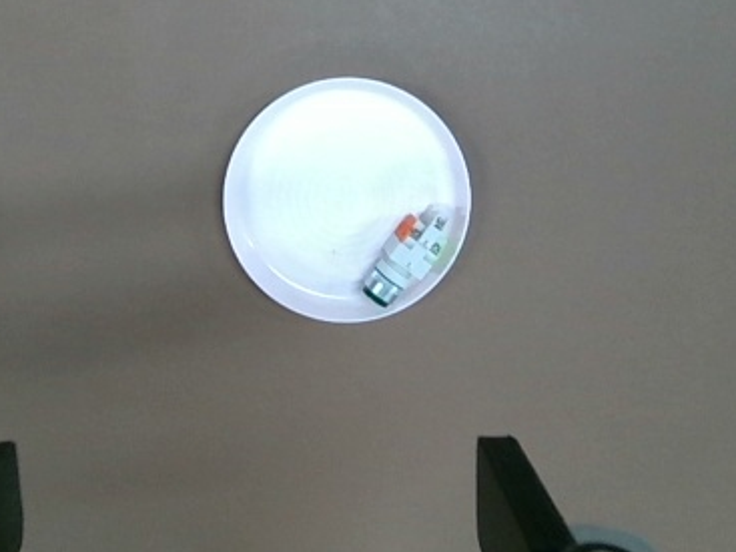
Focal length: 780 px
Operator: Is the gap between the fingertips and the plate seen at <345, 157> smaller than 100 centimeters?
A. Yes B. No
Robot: A
